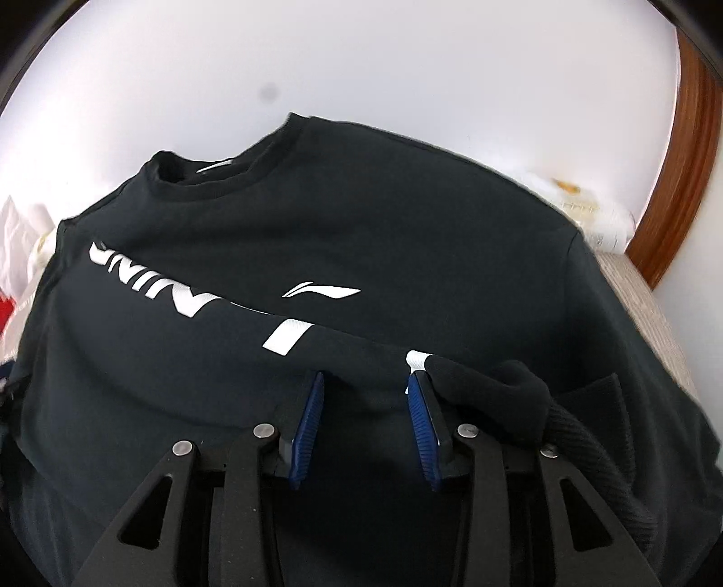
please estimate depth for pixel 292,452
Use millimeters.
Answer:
67
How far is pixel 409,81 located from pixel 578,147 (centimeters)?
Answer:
19.3
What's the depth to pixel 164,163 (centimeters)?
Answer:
20.1
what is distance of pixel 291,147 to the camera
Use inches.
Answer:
7.5
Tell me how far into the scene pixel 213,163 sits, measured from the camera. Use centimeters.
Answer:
22.3
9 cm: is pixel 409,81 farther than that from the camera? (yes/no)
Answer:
Yes.
